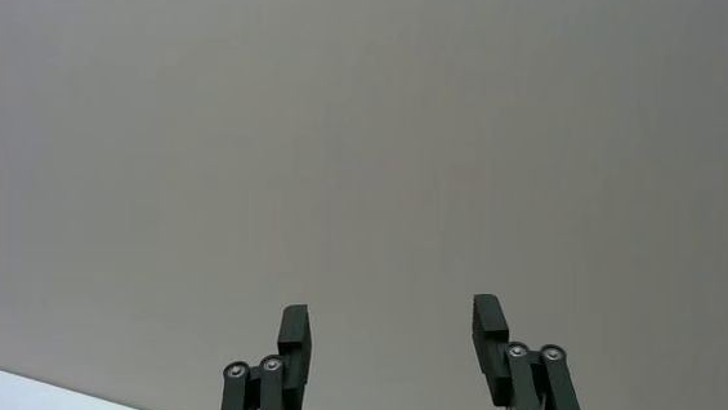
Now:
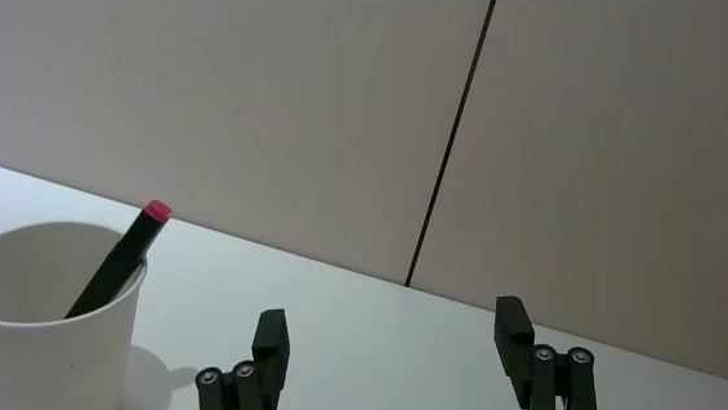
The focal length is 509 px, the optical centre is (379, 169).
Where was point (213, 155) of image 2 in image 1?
[445, 402]
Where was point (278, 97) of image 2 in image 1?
[543, 323]
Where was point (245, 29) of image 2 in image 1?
[492, 238]
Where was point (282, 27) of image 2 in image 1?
[547, 232]
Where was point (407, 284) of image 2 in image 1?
out of view
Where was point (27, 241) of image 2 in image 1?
out of view
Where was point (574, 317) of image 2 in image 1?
out of view
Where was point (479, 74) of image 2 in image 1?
out of view
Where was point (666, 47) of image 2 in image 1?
out of view
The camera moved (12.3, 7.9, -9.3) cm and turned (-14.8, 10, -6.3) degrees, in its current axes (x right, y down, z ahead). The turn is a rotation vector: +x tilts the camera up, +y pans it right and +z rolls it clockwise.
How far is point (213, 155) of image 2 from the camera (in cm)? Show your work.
Same point in image 1: (445, 402)
Lens distortion: small
With the camera's turn undone = (445, 402) rotated by (14.8, -10, 6.3) degrees = (337, 257)
Parallax in x = 337 - 213 = 124 px
Pixels from centre = 337 - 379 = -42 px
Depth = (focal length × move right - pixels from centre × move ahead) / parallax = (509 × 12.3 - (-42) × (-9.3)) / 124 = (6260.7 - 390.6) / 124 = 5870.1 / 124 = 47.3 cm
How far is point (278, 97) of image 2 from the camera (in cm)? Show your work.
Same point in image 1: (543, 323)
Lens distortion: small
With the camera's turn undone = (543, 323) rotated by (14.8, -10, 6.3) degrees = (435, 195)
Parallax in x = 435 - 278 = 157 px
Pixels from centre = 435 - 379 = 56 px
Depth = (focal length × move right - pixels from centre × move ahead) / parallax = (509 × 12.3 - 56 × (-9.3)) / 157 = (6260.7 - (-520.8)) / 157 = 6781.5 / 157 = 43.2 cm
